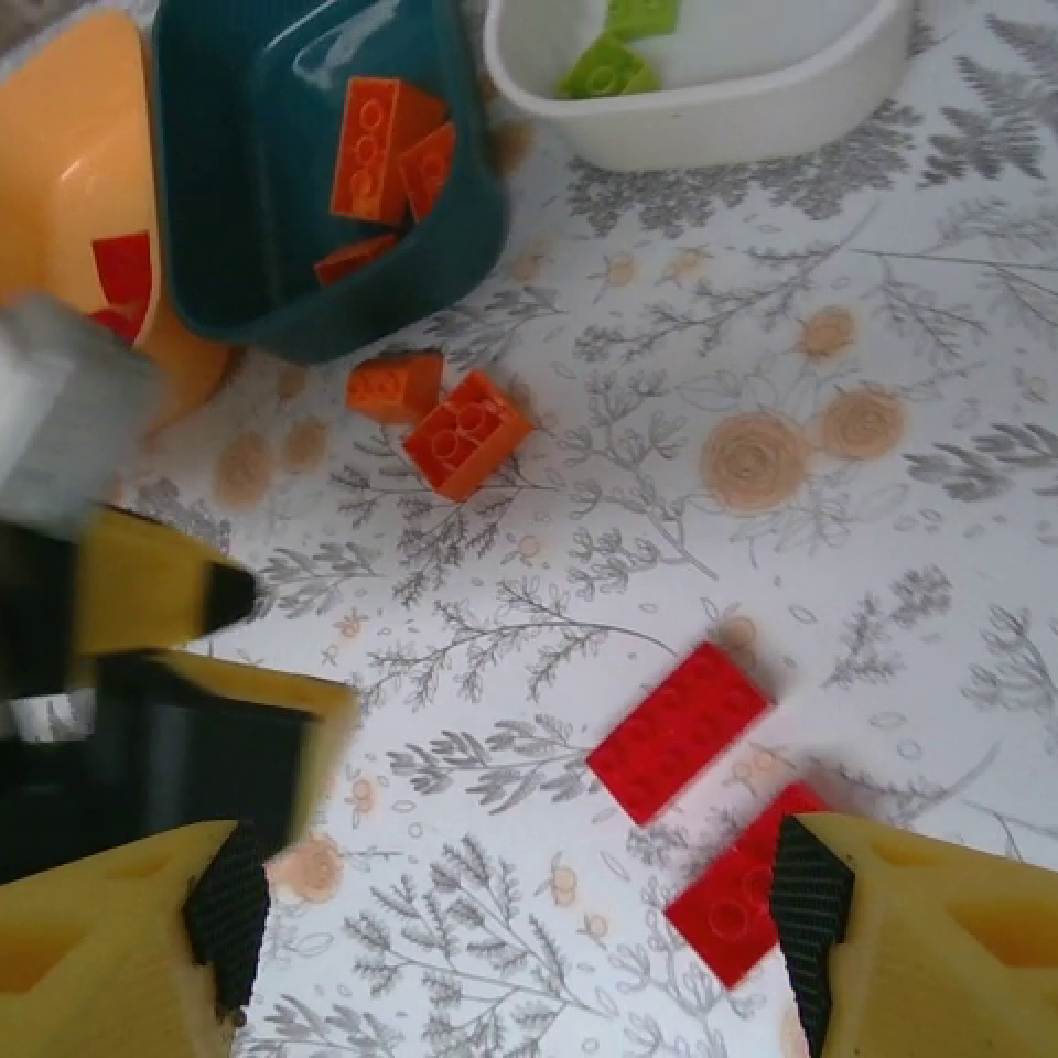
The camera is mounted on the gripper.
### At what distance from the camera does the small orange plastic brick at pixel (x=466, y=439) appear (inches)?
14.6 in

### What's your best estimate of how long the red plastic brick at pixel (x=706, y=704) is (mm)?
63 mm

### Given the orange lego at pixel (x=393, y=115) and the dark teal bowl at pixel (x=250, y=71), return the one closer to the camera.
the orange lego

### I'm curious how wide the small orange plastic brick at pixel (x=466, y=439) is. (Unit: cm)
4.8 cm

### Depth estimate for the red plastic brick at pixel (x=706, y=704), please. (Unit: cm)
29.9 cm

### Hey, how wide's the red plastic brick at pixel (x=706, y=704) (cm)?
3.0 cm

